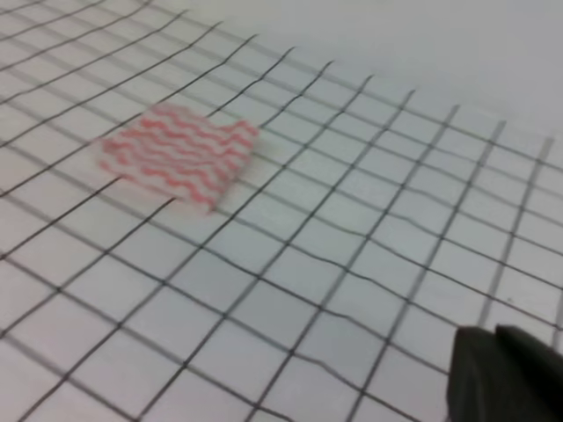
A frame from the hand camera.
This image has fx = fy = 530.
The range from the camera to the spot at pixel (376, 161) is 0.474 m.
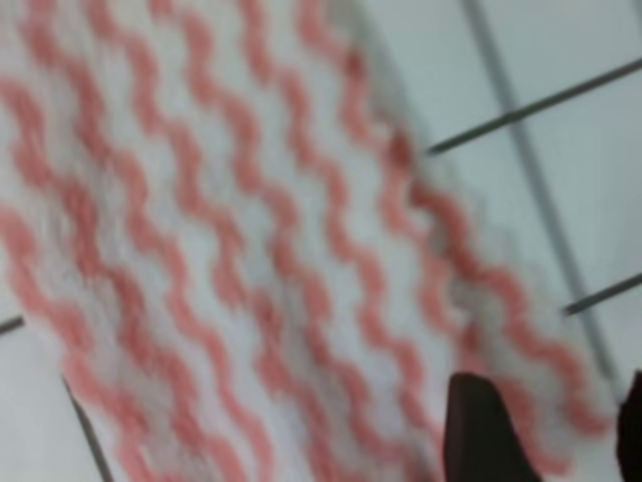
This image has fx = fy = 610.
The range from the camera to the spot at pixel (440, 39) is 0.155 m.
